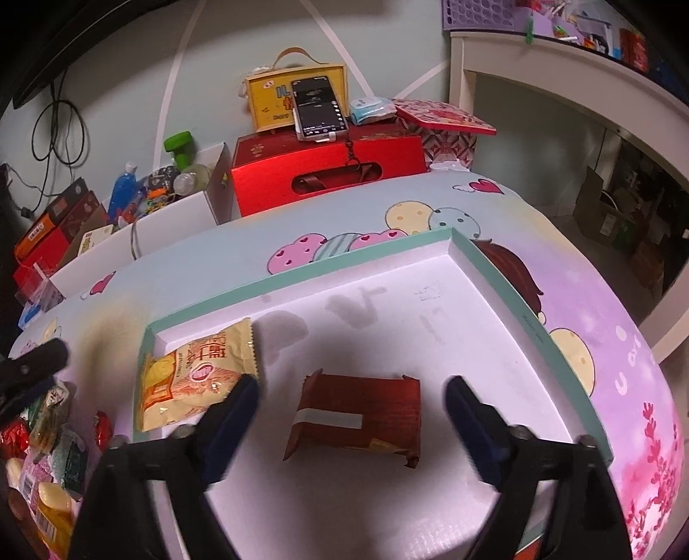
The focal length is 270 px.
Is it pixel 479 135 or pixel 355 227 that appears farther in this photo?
pixel 479 135

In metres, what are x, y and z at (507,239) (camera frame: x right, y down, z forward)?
(0.167, -0.068, 0.238)

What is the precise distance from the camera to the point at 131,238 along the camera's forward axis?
302 mm

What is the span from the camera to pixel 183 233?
1.104 ft

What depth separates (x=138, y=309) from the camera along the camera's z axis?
9.14 inches

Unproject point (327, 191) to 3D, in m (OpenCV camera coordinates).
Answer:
(-0.033, -0.177, 0.391)

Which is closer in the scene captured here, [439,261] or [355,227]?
[439,261]

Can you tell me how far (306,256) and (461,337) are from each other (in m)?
0.16

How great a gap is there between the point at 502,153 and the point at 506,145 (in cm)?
3.6

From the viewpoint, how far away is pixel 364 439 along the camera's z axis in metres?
0.12

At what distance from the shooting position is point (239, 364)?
157 mm

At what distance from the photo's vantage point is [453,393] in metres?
0.09

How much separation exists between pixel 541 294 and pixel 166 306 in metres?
0.37

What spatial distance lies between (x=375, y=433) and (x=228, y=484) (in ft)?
0.34

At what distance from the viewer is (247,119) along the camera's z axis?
18.83 inches

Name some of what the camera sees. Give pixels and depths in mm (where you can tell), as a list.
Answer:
- red box [327, 172]: 386 mm
- worktop [603, 328]
- brown snack packet [358, 414]: 130 mm
- phone [319, 108]: 357 mm
- yellow-orange snack packet [194, 371]: 146 mm

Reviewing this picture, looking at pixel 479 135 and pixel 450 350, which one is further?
pixel 479 135

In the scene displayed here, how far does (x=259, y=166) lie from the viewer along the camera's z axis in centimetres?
34.8
